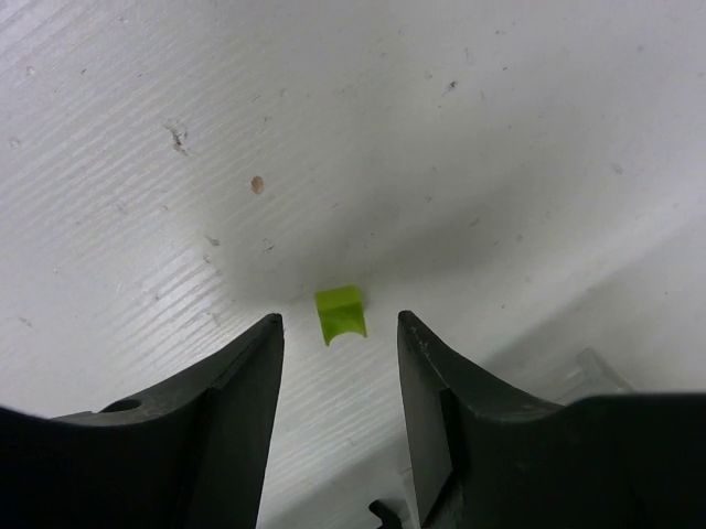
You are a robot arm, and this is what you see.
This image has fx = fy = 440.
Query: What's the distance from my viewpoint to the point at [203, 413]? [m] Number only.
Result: 0.075
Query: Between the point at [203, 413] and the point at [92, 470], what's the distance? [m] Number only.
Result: 0.027
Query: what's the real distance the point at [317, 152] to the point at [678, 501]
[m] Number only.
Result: 0.128
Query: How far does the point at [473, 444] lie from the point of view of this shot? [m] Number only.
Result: 0.057
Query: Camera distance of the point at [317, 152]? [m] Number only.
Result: 0.141
